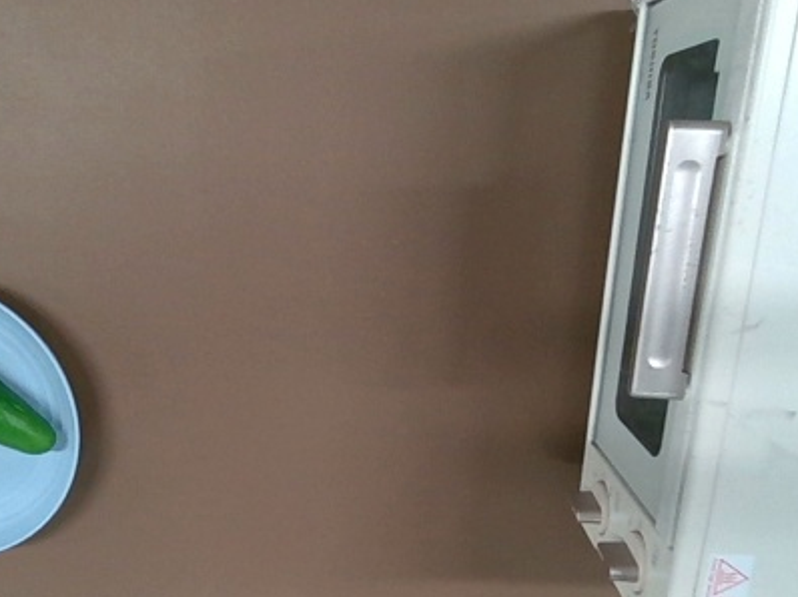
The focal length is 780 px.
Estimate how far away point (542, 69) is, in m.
0.522
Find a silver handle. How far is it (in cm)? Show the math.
Location: (694, 143)
Edge pixels: (657, 398), (698, 122)
Apparent size = sqrt((698 - 657)^2 + (398 - 122)^2) = 279 px
Physical size: about 13.2 cm
Depth = focal length * physical size / apparent size = 780 * 13.2 / 279 = 36.9 cm
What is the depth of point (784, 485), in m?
0.380
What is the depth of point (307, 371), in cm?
58.7
